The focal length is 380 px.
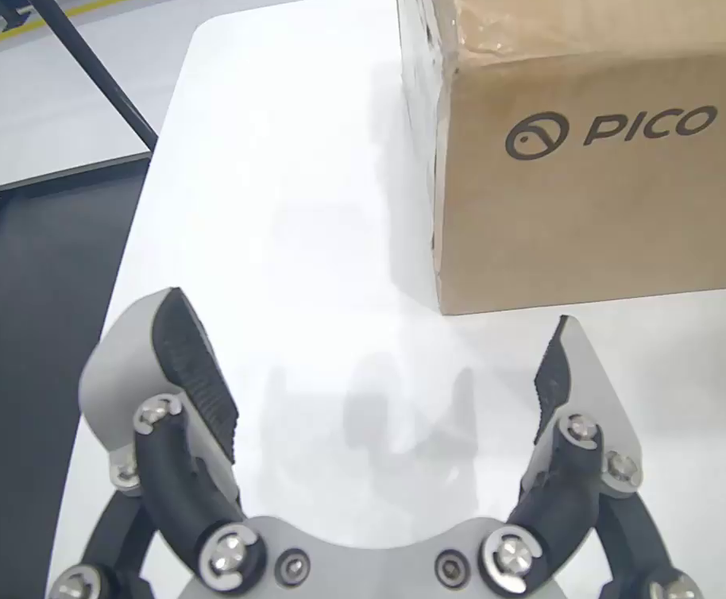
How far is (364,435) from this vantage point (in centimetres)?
21.4

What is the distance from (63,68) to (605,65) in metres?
2.221

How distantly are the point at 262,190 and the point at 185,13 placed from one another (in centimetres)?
194.0

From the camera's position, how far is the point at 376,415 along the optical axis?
0.218m

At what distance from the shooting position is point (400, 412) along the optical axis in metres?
0.216

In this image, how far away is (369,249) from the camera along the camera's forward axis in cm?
26.5

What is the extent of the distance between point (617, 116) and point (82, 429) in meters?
0.323

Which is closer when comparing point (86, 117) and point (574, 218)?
point (574, 218)

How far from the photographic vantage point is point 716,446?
0.627 feet

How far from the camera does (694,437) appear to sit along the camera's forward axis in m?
0.195

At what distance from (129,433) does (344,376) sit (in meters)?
0.150

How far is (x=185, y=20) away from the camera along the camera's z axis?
1625 millimetres

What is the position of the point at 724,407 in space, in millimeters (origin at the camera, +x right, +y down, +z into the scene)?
(204, 61, 198)

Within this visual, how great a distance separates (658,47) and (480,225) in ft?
0.256

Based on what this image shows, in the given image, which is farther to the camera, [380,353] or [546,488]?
[380,353]

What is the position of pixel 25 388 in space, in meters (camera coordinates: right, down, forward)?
(-0.442, 0.116, 0.482)

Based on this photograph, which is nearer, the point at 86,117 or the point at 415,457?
the point at 415,457

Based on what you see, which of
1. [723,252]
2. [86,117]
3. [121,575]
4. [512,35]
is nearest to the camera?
[121,575]

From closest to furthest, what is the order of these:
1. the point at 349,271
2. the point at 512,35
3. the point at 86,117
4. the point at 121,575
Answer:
1. the point at 121,575
2. the point at 512,35
3. the point at 349,271
4. the point at 86,117

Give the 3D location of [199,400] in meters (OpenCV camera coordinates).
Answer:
(-0.043, 0.026, 0.099)

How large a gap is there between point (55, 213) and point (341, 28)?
57.3 centimetres

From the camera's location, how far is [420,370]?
224 millimetres

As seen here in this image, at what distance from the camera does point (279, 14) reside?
1.369 ft
